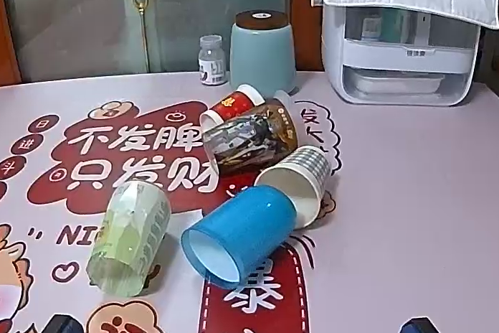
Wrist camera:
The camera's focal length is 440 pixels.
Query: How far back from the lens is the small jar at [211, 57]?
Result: 75.6 centimetres.
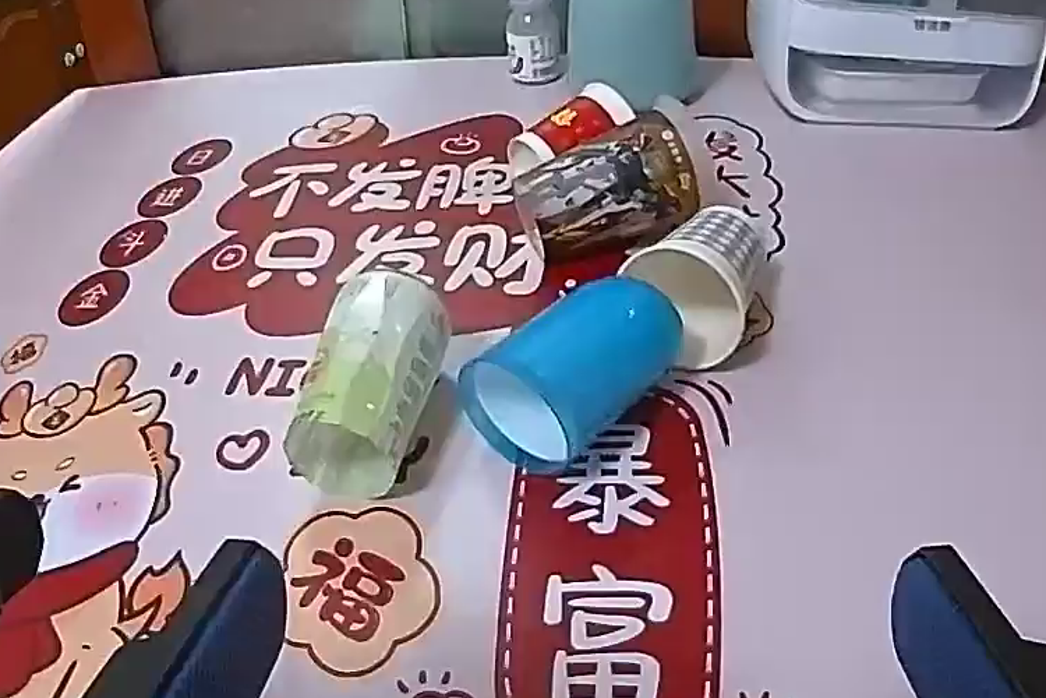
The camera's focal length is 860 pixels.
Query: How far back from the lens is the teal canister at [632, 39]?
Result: 67.6 centimetres.
